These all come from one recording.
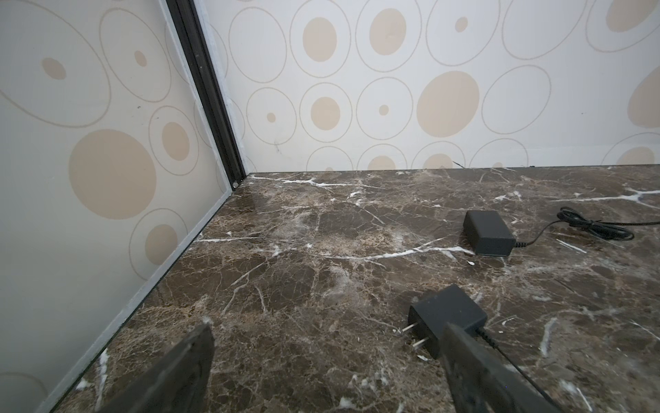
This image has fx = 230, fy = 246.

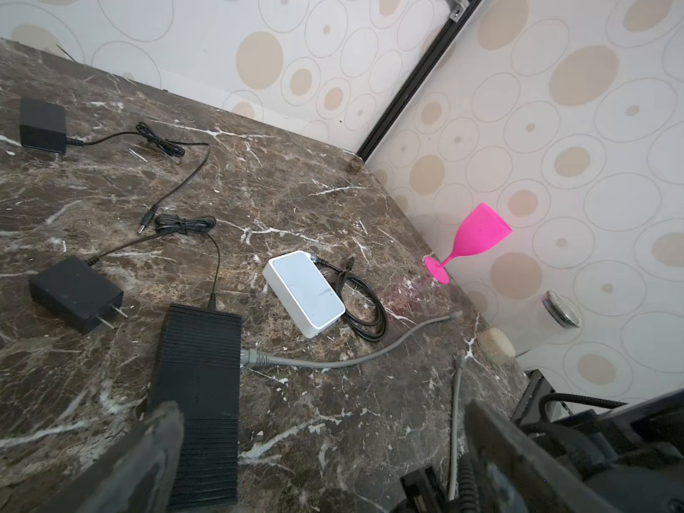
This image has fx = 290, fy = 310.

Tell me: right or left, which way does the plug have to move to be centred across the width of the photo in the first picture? Left.
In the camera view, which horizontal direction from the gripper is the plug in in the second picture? Left.
